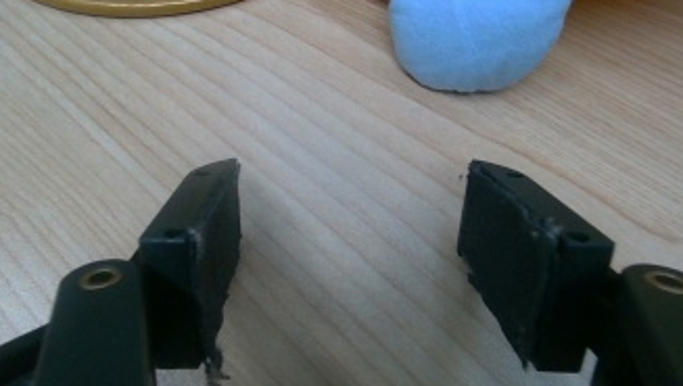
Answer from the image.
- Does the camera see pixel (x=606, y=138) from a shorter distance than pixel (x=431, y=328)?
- no
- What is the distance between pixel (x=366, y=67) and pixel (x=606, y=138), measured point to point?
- ~7.0 cm
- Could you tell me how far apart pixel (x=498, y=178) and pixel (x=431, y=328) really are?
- ~3.8 cm
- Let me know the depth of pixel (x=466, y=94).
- ~13.5 cm
